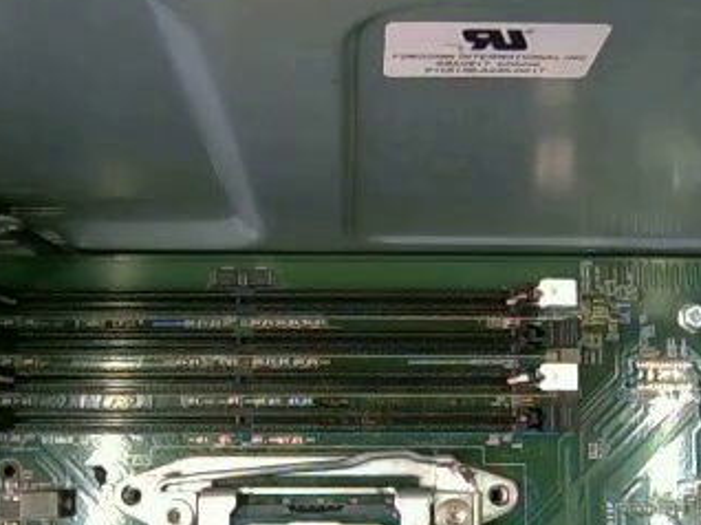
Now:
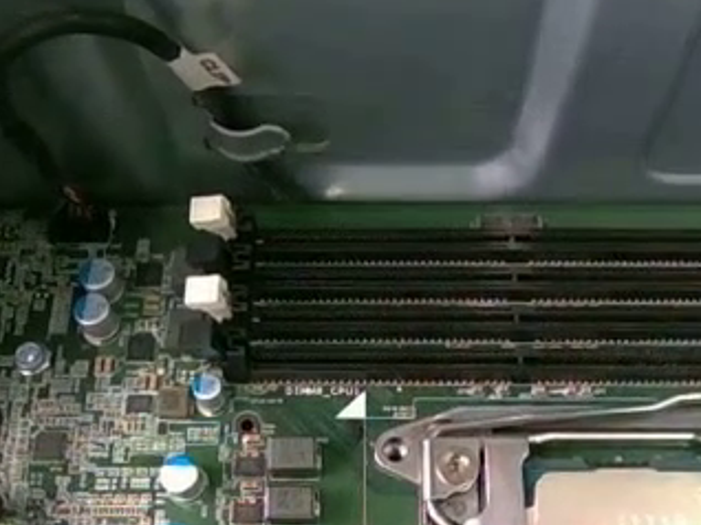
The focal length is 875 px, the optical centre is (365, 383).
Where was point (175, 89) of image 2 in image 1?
out of view
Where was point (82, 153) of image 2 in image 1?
out of view
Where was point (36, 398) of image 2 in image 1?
out of view
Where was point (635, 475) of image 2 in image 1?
out of view
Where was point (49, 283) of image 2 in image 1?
out of view
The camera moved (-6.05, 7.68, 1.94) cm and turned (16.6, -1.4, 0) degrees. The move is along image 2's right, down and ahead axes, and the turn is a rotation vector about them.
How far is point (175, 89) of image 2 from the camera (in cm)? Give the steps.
In image 1: out of view, so can't triangulate
Estimated depth ≈ 17.8 cm
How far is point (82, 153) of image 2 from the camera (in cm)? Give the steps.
In image 1: out of view, so can't triangulate
Estimated depth ≈ 19.4 cm
